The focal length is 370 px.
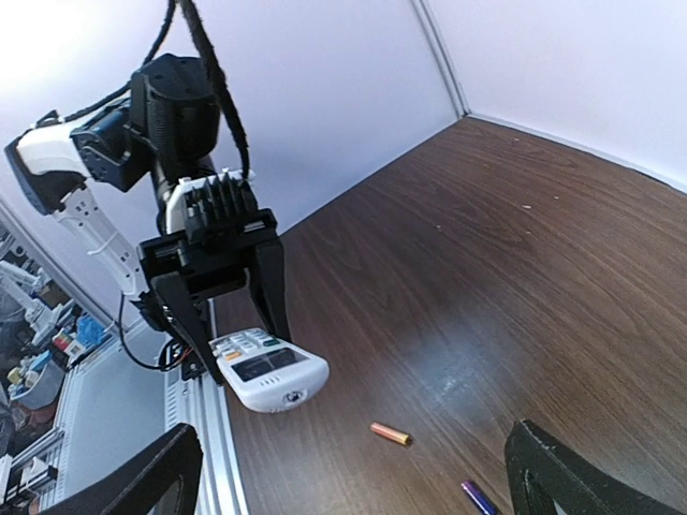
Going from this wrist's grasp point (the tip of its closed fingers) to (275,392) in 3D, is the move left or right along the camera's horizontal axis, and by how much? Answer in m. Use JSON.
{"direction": "left", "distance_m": 0.034}

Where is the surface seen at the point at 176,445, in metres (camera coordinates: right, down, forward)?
(-0.045, 0.050, 0.079)

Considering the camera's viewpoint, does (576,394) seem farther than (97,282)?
No

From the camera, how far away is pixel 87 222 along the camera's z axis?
0.432m

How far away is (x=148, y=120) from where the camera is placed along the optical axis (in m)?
0.224

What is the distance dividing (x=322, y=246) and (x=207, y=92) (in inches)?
18.03

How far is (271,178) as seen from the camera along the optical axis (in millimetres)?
752

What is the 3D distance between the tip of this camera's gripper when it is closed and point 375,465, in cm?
28.5

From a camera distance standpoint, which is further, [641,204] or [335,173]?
[335,173]

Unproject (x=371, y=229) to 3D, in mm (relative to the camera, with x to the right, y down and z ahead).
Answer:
(40, -45, 626)

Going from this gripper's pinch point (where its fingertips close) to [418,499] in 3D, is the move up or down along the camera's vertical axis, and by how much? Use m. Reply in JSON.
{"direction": "down", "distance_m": 0.173}

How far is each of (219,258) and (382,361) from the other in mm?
260

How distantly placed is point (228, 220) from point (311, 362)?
11.4cm

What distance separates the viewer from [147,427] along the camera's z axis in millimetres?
504

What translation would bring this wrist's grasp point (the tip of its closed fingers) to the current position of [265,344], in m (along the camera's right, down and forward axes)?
(-0.051, -0.001, 0.119)

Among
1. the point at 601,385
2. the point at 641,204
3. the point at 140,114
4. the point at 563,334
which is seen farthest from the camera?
the point at 641,204

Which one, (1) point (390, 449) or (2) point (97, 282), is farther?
(2) point (97, 282)

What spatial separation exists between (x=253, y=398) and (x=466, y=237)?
1.392 feet

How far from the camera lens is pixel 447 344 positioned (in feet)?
1.302

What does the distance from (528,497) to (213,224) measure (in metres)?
0.221

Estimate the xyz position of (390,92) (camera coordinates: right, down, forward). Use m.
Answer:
(0.094, -0.366, 0.763)

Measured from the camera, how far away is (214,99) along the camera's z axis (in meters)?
0.215

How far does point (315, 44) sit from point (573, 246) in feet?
1.985

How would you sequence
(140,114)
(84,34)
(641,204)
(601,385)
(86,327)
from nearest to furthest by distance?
(140,114), (601,385), (641,204), (84,34), (86,327)

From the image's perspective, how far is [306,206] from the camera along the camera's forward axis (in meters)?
0.806

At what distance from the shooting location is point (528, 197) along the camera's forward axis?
19.85 inches

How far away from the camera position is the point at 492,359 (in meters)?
0.356
